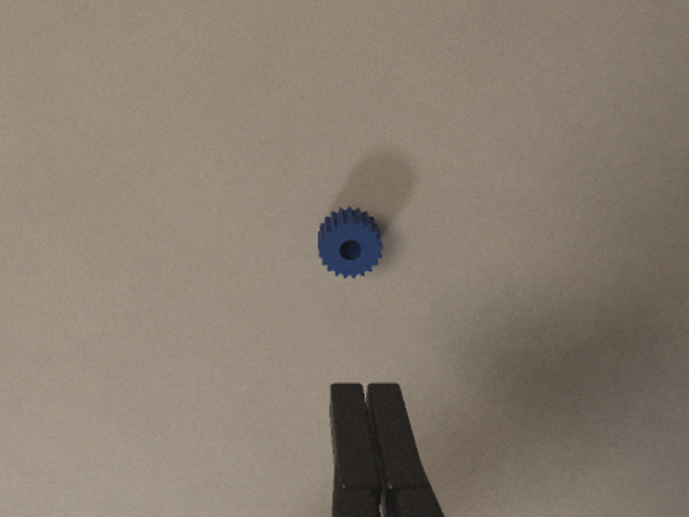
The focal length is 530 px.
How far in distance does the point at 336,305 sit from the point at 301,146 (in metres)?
0.082

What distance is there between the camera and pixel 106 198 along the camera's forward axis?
23.4 cm

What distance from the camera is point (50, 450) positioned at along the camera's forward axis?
0.302 m

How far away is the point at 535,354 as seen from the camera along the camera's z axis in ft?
0.927

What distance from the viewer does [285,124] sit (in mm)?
223

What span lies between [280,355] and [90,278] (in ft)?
0.341

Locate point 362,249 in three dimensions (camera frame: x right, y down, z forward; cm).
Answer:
(0.7, -0.4, 23.3)

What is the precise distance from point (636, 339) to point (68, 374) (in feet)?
0.968

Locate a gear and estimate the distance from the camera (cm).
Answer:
(350, 252), 24.2 cm

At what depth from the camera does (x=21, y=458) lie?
30.5cm

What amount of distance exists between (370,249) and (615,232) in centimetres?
11.2

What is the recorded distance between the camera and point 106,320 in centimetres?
26.3

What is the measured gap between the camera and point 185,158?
0.227m

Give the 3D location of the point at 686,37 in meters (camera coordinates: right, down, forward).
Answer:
(0.129, -0.084, 0.218)

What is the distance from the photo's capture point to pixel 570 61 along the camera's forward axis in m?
0.219
